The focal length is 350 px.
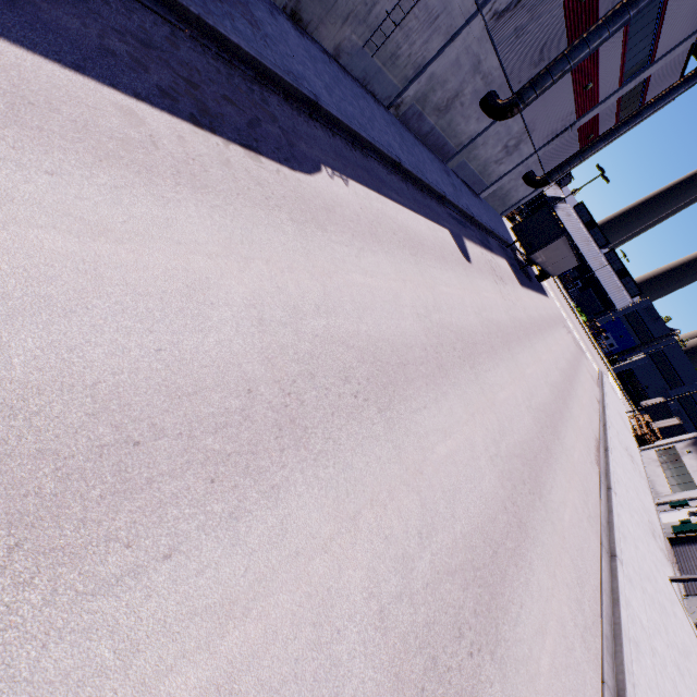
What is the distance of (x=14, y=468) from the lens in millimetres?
2338

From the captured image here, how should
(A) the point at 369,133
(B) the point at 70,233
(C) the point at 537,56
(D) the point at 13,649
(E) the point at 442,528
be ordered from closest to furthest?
(D) the point at 13,649, (B) the point at 70,233, (E) the point at 442,528, (A) the point at 369,133, (C) the point at 537,56

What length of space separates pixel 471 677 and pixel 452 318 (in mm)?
8074

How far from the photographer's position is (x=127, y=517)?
8.73ft

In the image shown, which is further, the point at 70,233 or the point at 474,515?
the point at 474,515

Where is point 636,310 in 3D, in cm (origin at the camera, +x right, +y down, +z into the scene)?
(5169, -674, 6253)

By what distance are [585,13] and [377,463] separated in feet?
78.9

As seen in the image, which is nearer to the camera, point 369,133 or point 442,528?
point 442,528

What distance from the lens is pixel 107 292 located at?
10.9 feet

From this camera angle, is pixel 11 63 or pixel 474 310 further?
pixel 474 310

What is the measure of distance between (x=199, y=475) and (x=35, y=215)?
280cm

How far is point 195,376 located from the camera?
11.8 feet

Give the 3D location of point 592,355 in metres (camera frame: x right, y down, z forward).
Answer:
(32.43, 0.94, 46.22)

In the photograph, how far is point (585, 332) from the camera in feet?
185

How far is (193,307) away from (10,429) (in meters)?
1.94

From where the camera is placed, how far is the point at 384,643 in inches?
149

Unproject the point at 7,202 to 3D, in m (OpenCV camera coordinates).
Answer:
(-2.98, -1.28, 3.04)

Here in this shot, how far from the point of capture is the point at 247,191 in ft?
18.9

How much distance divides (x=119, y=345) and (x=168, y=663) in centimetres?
250

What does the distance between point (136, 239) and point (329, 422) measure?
3.14 m

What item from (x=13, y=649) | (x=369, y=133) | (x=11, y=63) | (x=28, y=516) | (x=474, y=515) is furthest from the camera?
(x=369, y=133)

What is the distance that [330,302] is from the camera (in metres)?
6.06

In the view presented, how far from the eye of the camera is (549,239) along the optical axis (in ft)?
81.7
